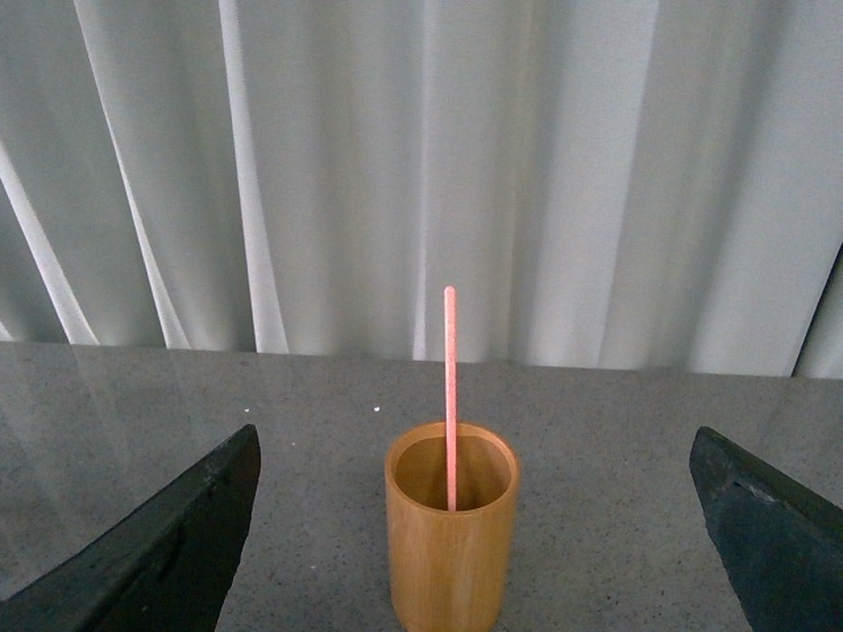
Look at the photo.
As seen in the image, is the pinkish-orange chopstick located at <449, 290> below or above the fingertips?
above
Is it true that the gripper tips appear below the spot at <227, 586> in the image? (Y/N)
N
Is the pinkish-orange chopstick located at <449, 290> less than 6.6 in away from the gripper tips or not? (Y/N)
N
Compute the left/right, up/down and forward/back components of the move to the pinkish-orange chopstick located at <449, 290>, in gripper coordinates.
right: 0.4 in, then down: 3.3 in, then forward: 9.2 in
